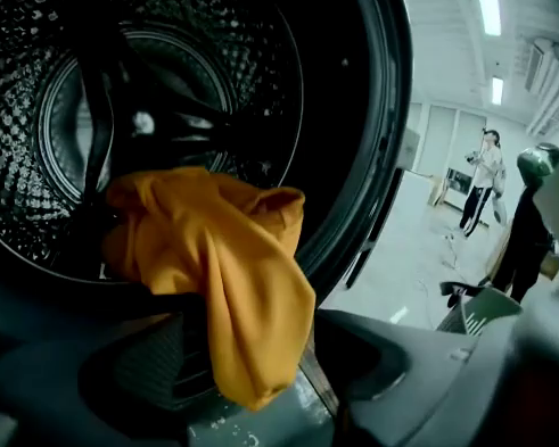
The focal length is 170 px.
> Tell me if the spot at (400, 284) is farther away than the spot at (251, 94).
A. No B. Yes
B
> The spot at (377, 127) or the spot at (340, 292), which one's closer?
A. the spot at (340, 292) B. the spot at (377, 127)
B
> Which is closer: the spot at (294, 146), the spot at (375, 309)?
A. the spot at (375, 309) B. the spot at (294, 146)
B
> Give me the depth of the spot at (205, 96).
A. 0.27 m B. 0.39 m
B
> What is the distance between the spot at (205, 96) and the spot at (375, 309), measured point to point?
A. 1.87 m B. 1.22 m
B
